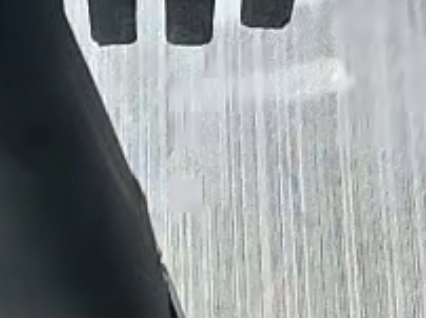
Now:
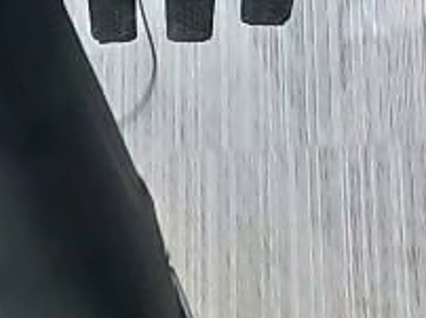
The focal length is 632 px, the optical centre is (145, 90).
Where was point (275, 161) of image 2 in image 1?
hidden
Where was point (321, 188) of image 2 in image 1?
hidden
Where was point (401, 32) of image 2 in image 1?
[206, 118]
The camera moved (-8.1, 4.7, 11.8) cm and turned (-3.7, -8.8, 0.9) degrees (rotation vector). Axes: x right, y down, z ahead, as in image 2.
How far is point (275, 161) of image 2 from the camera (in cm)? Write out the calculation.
Match in image 1: hidden, so can't triangulate
Estimated depth ≈ 87.3 cm
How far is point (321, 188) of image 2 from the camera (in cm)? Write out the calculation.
Match in image 1: hidden, so can't triangulate
Estimated depth ≈ 81.2 cm
